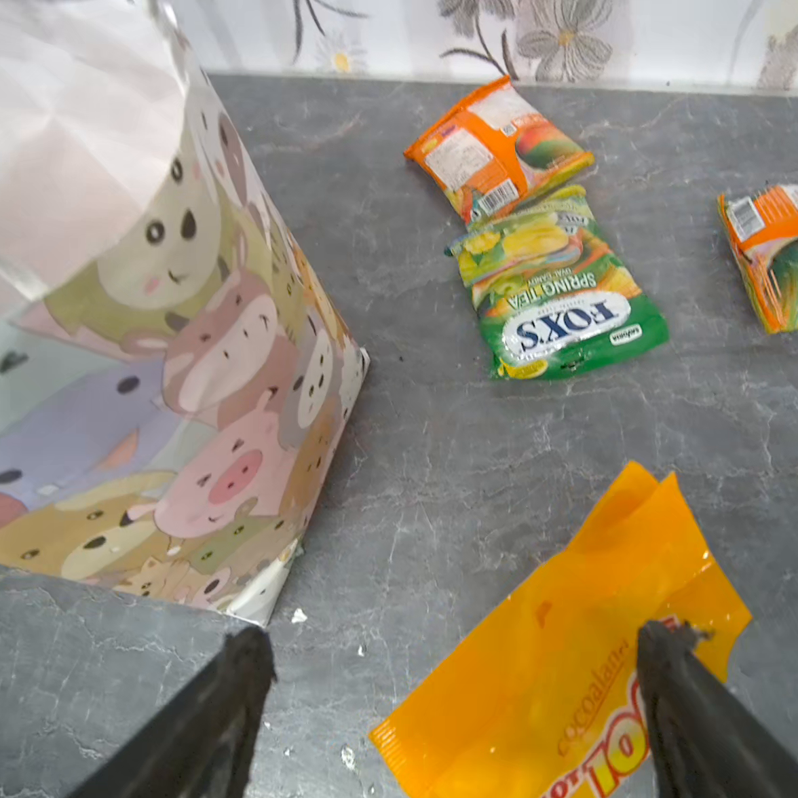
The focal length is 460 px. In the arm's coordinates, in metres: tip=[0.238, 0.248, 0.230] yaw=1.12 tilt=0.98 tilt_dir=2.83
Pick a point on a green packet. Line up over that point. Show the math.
Green packet: pixel (564, 294)
Spot straight below the gripper: (518, 655)
Gap right in the image: about 0.055 m
Gap up in the image: about 0.223 m
Image right, in the arm's axes = (cos(yaw), sin(yaw)) = (cos(1.12), sin(1.12)) = (0.436, 0.900)
Image up, in the arm's axes = (-sin(yaw), cos(yaw)) = (-0.900, 0.436)
Move = gap right * image right + gap up * image up = 0.055 * (0.436, 0.900) + 0.223 * (-0.900, 0.436) = (-0.177, 0.147) m
New position = tip + move = (0.238, 0.248) + (-0.177, 0.147) = (0.061, 0.395) m
Length of the move = sqrt((-0.177)^2 + 0.147^2) = 0.230 m
Lined up before the move (within 0.02 m)? 0.230 >= 0.02, so no
